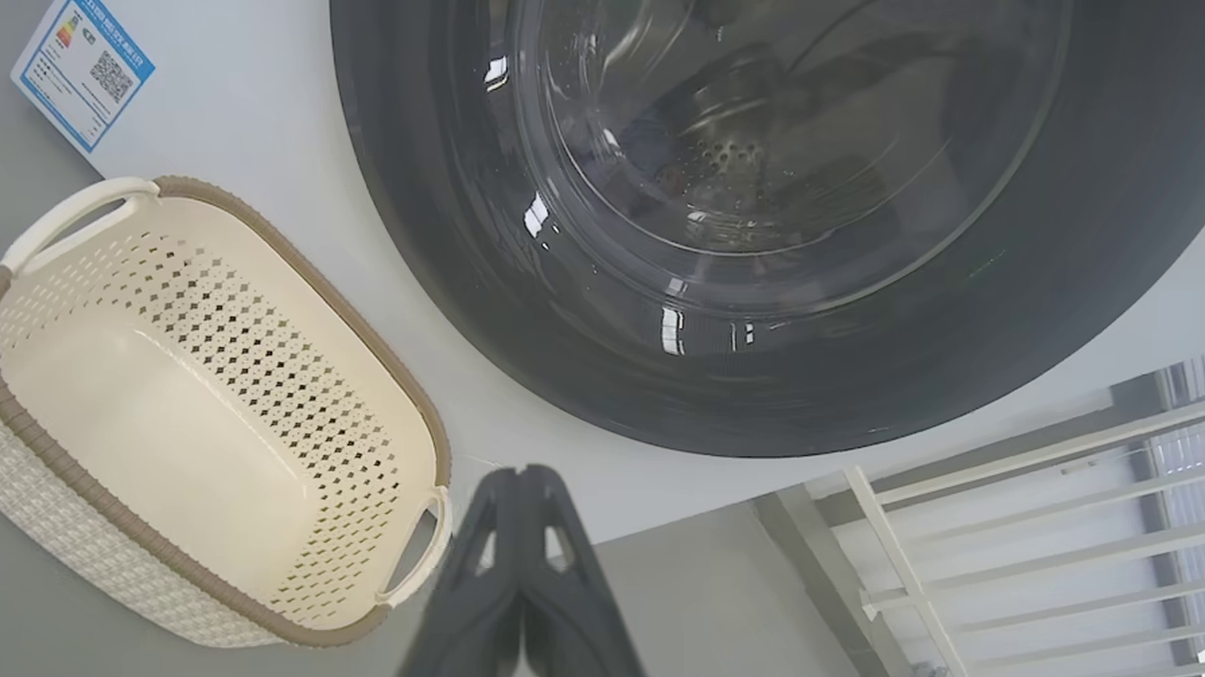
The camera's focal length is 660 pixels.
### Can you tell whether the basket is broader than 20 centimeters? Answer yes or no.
yes

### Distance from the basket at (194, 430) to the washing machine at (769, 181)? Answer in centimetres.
roughly 44.8 centimeters

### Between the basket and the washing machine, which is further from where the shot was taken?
The basket is the more distant one.

